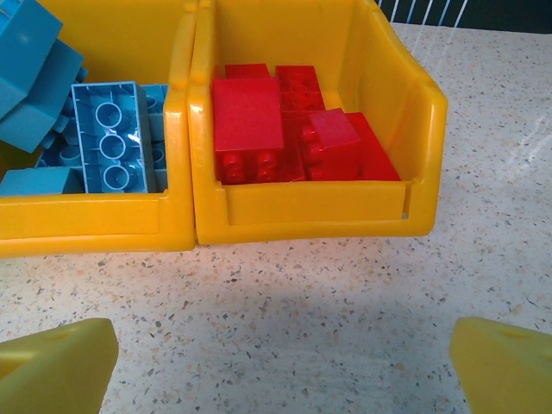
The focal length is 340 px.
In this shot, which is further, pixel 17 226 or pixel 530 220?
pixel 530 220

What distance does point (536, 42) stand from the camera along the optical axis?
37.0cm

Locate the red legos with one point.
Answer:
(285, 129)

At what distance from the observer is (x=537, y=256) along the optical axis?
0.650 ft

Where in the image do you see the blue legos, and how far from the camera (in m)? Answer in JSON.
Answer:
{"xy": [108, 139], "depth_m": 0.179}

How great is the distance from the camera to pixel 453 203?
22.2 centimetres

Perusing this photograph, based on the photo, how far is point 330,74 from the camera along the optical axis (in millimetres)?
276

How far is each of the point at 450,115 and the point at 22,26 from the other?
0.30m

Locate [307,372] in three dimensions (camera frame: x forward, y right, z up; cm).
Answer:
(15.5, 1.4, -7.5)

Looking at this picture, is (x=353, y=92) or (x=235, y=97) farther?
(x=353, y=92)

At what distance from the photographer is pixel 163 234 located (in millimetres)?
159

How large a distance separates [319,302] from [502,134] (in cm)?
21.4

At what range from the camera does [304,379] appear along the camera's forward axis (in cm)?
15.3

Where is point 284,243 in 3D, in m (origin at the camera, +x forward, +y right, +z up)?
(0.198, 0.004, -0.019)

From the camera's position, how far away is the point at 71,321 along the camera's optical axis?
16.7 centimetres

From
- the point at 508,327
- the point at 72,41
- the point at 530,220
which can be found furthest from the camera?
the point at 72,41

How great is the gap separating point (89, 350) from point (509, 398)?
0.10m

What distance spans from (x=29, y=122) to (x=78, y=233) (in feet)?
0.20

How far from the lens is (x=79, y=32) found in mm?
237
